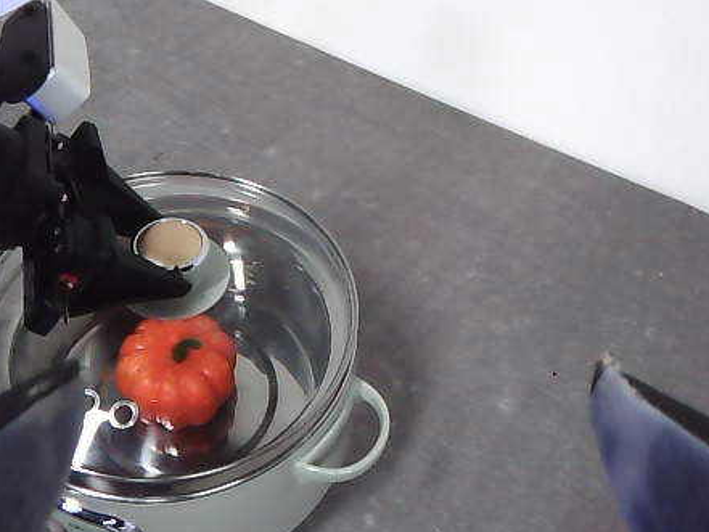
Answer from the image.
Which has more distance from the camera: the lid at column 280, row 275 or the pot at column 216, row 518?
the lid
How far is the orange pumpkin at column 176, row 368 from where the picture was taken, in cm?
47.3 centimetres
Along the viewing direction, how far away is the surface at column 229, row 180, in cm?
53.3 centimetres
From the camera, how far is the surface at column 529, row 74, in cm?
78.5 centimetres
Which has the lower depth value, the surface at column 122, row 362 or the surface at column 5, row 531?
the surface at column 5, row 531
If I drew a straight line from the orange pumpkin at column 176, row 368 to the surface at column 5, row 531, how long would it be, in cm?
37.8 centimetres
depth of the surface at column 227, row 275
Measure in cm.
45.1 centimetres
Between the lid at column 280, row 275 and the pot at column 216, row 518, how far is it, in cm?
18.5 centimetres
